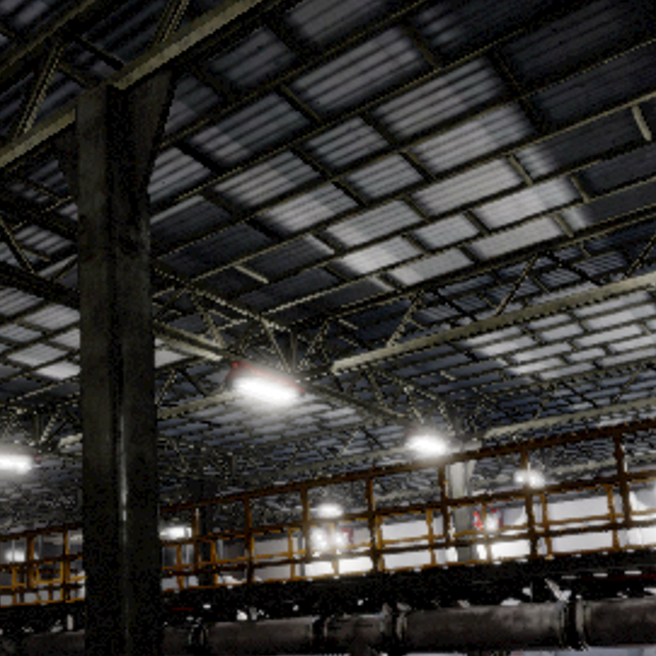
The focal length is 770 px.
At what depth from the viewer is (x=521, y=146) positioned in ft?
33.3

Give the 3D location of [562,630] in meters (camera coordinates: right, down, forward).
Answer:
(2.36, 3.08, 7.56)

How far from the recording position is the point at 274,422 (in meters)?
21.7

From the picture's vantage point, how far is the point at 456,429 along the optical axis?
20.7m

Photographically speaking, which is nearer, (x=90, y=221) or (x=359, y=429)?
(x=90, y=221)

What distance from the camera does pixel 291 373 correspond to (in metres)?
14.5

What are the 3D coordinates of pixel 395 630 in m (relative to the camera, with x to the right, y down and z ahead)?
(0.78, 3.48, 8.44)

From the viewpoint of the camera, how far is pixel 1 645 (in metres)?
12.0

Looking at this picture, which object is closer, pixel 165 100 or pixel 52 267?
pixel 165 100

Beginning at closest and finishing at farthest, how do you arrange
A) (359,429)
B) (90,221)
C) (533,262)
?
1. (90,221)
2. (533,262)
3. (359,429)

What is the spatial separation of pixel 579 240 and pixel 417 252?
7.80 ft

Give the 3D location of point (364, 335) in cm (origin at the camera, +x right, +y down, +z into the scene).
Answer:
(67, 29, 1587)

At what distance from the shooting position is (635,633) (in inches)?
285

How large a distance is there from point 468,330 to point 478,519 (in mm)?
24433

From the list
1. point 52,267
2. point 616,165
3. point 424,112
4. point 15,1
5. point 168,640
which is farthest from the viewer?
point 52,267

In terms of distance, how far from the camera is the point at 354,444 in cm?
2523

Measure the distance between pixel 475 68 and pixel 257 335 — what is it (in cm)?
758

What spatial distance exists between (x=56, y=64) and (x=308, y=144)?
123 inches

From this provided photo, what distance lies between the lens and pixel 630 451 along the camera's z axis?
98.2ft

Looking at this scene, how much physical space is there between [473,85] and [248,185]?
2.96 metres

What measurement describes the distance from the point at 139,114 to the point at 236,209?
431 cm

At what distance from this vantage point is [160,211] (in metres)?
10.8

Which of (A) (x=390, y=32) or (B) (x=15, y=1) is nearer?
(B) (x=15, y=1)
